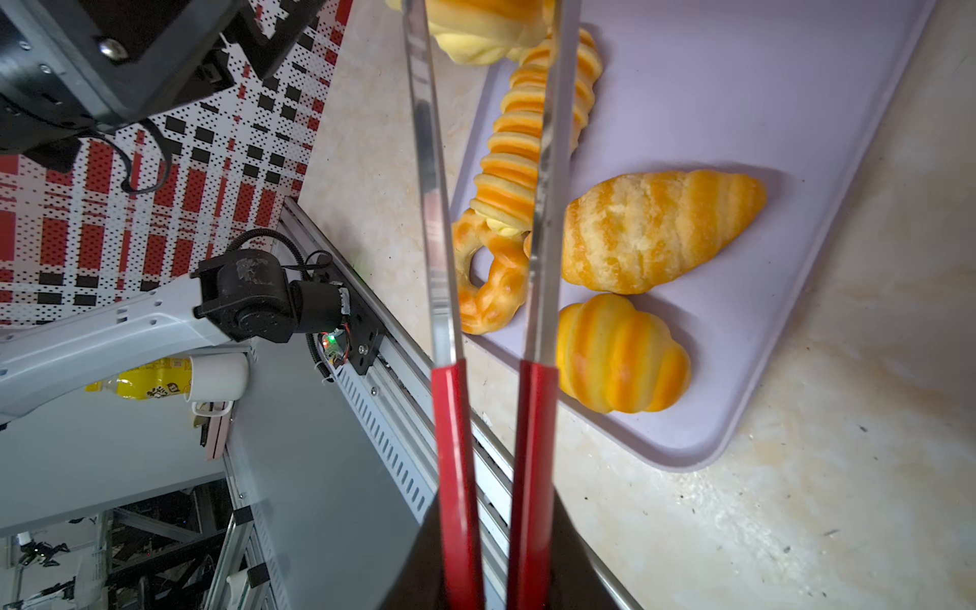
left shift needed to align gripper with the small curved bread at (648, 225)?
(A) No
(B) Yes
(A)

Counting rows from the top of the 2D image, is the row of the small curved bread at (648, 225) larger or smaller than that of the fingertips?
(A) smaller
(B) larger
(A)

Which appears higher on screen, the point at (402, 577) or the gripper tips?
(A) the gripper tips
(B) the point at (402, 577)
(A)

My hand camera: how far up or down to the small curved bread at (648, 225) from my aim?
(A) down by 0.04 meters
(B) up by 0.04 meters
(B)

